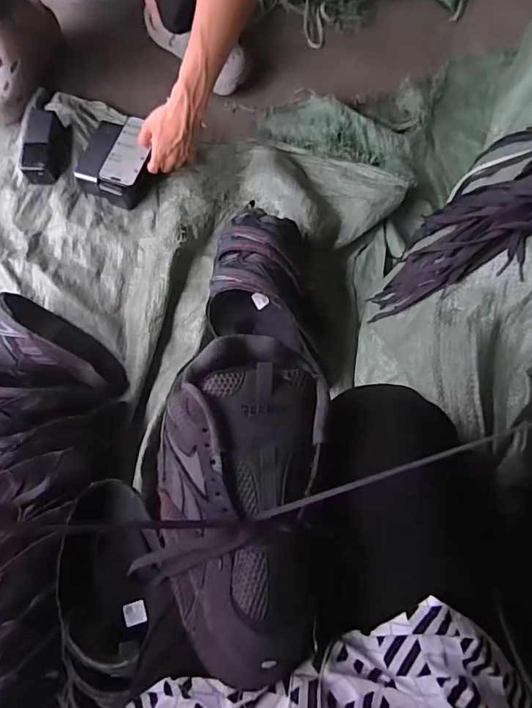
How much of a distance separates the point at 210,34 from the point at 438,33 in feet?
1.987

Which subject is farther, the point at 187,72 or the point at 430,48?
the point at 430,48

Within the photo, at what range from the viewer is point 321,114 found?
0.935 m

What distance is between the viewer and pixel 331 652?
1.165 feet

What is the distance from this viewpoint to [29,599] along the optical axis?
24.11 inches

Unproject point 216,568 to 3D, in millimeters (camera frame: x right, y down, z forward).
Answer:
(-35, 153, 339)

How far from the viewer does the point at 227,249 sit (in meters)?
0.764

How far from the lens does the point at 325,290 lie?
86.0cm

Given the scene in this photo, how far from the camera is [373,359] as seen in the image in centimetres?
69.3

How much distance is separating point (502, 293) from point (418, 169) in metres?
0.503

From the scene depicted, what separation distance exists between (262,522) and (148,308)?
0.572 meters

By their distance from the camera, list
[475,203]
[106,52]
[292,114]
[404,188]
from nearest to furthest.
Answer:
1. [475,203]
2. [404,188]
3. [292,114]
4. [106,52]

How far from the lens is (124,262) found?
0.886m

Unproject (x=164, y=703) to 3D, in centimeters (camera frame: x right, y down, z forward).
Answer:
(-7.4, 25.7, 34.4)

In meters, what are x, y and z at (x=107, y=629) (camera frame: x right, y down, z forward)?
(-0.203, 0.354, 0.607)

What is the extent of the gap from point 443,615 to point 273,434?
6.93 inches

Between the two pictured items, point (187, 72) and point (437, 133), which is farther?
point (437, 133)

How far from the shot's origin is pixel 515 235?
517mm

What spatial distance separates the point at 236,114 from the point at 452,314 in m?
0.677

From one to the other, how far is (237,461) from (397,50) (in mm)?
1044

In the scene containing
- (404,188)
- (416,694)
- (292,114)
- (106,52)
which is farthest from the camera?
(106,52)

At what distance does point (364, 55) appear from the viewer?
1059mm
